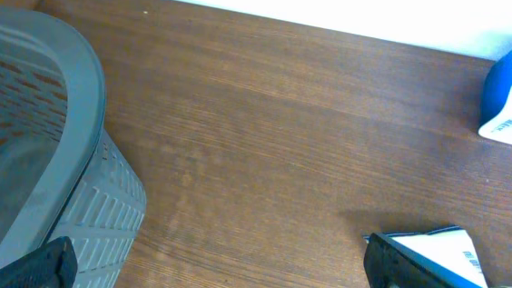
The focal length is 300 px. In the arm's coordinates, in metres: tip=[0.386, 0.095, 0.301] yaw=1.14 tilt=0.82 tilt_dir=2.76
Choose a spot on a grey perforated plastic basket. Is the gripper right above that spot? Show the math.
Grey perforated plastic basket: at (26, 153)
Spot straight below the gripper: (235, 258)
Error right in the picture: about -0.294 m
Error up in the picture: about 0.135 m
Picture right, in the arm's axes = (cos(yaw), sin(yaw)) = (cos(1.14), sin(1.14)) = (0.418, 0.909)
Picture up, in the arm's axes = (-sin(yaw), cos(yaw)) = (-0.909, 0.418)
Move = error right * picture right + error up * picture up = -0.294 * (0.418, 0.909) + 0.135 * (-0.909, 0.418) = (-0.246, -0.211) m
Goal = tip + move = (0.386, 0.095) + (-0.246, -0.211) = (0.140, -0.116) m
Distance to move = sqrt((-0.246)^2 + (-0.211)^2) = 0.324 m
Lined up (within 0.02 m)? 0.324 >= 0.02, so no
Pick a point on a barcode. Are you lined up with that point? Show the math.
Barcode: at (470, 256)
Spot straight below the gripper: (235, 258)
Error right in the picture: about 0.284 m
Error up in the picture: about 0.003 m
Picture right, in the arm's axes = (cos(yaw), sin(yaw)) = (cos(1.14), sin(1.14)) = (0.418, 0.909)
Picture up, in the arm's axes = (-sin(yaw), cos(yaw)) = (-0.909, 0.418)
Move = error right * picture right + error up * picture up = 0.284 * (0.418, 0.909) + 0.003 * (-0.909, 0.418) = (0.116, 0.259) m
Goal = tip + move = (0.386, 0.095) + (0.116, 0.259) = (0.502, 0.354) m
Distance to move = sqrt(0.116^2 + 0.259^2) = 0.284 m
Lined up (within 0.02 m)? 0.284 >= 0.02, so no
